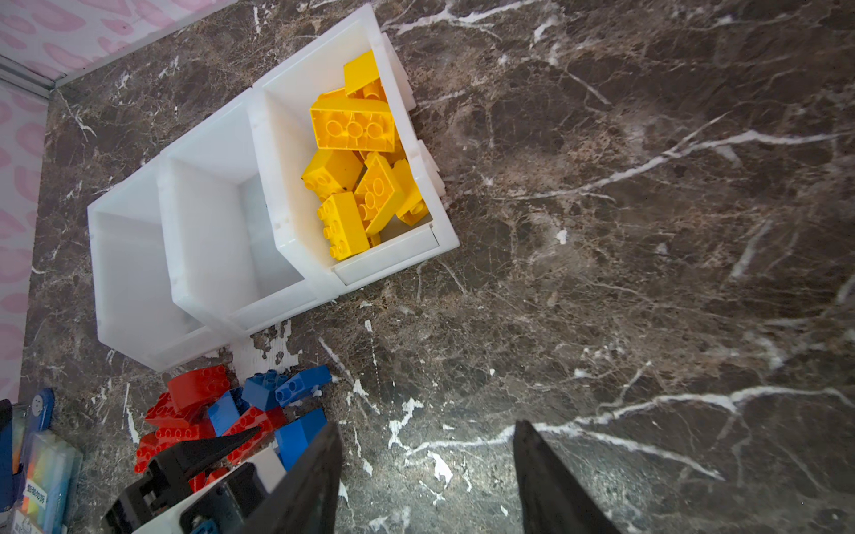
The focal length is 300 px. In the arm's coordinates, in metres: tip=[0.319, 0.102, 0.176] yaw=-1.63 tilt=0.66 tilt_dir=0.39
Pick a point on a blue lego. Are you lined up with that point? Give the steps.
Blue lego: pixel (310, 379)
Spot straight below the gripper: (489, 357)
Offset right in the image ≈ -0.159 m
Offset up in the image ≈ -0.022 m
Image right, in the arm's axes = (cos(yaw), sin(yaw)) = (cos(-1.63), sin(-1.63)) = (-0.059, -0.998)
Image up, in the arm's axes = (-sin(yaw), cos(yaw)) = (0.998, -0.059)
Move = offset right × image right + offset up × image up = -0.159 × (-0.059, -0.998) + (-0.022) × (0.998, -0.059) = (-0.013, 0.160) m
Goal = tip + move = (0.319, 0.102) + (-0.013, 0.160) = (0.306, 0.262) m
Distance to move = √((-0.013)² + 0.160²) = 0.161 m
Lined up (within 0.02 m)? 0.161 ≥ 0.02, so no
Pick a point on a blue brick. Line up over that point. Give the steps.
Blue brick: pixel (259, 388)
Spot straight below the gripper: (489, 357)
Offset right in the image ≈ -0.213 m
Offset up in the image ≈ -0.034 m
Image right, in the arm's axes = (cos(yaw), sin(yaw)) = (cos(-1.63), sin(-1.63)) = (-0.059, -0.998)
Image up, in the arm's axes = (-sin(yaw), cos(yaw)) = (0.998, -0.059)
Move = offset right × image right + offset up × image up = -0.213 × (-0.059, -0.998) + (-0.034) × (0.998, -0.059) = (-0.021, 0.215) m
Goal = tip + move = (0.319, 0.102) + (-0.021, 0.215) = (0.298, 0.317) m
Distance to move = √((-0.021)² + 0.215²) = 0.216 m
Lined up before moving (within 0.02 m)? 0.216 ≥ 0.02, so no
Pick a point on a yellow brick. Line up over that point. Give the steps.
Yellow brick: pixel (339, 214)
Spot straight below the gripper: (489, 357)
Offset right in the image ≈ -0.110 m
Offset up in the image ≈ 0.109 m
Image right, in the arm's axes = (cos(yaw), sin(yaw)) = (cos(-1.63), sin(-1.63)) = (-0.059, -0.998)
Image up, in the arm's axes = (-sin(yaw), cos(yaw)) = (0.998, -0.059)
Move = offset right × image right + offset up × image up = -0.110 × (-0.059, -0.998) + 0.109 × (0.998, -0.059) = (0.115, 0.103) m
Goal = tip + move = (0.319, 0.102) + (0.115, 0.103) = (0.434, 0.205) m
Distance to move = √(0.115² + 0.103²) = 0.154 m
Lined up before moving (within 0.02 m)? 0.154 ≥ 0.02, so no
